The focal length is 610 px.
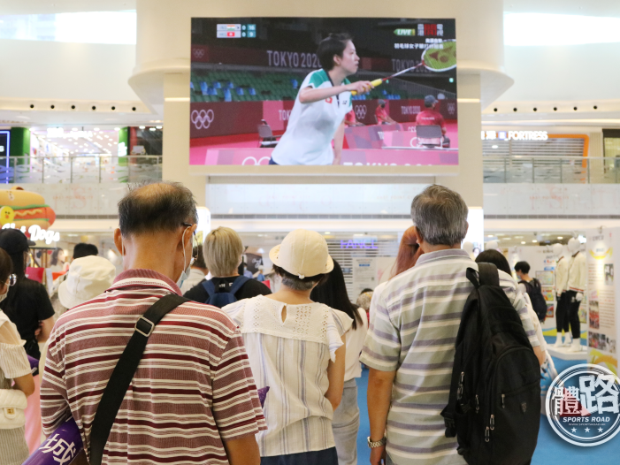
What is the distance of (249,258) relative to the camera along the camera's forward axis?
11.3 metres

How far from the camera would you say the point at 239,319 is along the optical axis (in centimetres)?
232

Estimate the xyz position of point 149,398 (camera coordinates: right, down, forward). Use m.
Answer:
(-0.31, 0.32, 1.18)

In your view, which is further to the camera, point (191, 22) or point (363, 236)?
point (363, 236)

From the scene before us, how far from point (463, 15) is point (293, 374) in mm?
8579

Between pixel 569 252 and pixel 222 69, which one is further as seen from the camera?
pixel 569 252

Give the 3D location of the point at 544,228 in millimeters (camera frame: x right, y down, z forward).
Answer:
(5516, -94, 14320)

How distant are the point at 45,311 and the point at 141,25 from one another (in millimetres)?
7414

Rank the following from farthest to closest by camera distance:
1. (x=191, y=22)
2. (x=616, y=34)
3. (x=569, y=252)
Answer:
(x=616, y=34) → (x=569, y=252) → (x=191, y=22)

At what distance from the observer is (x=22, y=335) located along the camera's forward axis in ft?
10.4

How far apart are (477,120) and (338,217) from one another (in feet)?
11.8

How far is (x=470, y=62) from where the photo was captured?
30.8 ft

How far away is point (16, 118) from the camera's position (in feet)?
48.8

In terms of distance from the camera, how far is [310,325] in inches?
89.0

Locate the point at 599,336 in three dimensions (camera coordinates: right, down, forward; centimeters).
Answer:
(419, 151, 883)

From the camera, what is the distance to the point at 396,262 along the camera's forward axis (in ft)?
9.86

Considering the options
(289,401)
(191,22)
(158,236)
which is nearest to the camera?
(158,236)

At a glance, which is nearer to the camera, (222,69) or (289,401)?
(289,401)

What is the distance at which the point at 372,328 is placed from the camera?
2.24 meters

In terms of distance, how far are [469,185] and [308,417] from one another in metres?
7.87

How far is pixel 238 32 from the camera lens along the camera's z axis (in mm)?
8982

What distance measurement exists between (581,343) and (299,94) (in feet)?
21.4

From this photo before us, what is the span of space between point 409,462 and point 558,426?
3.13 metres
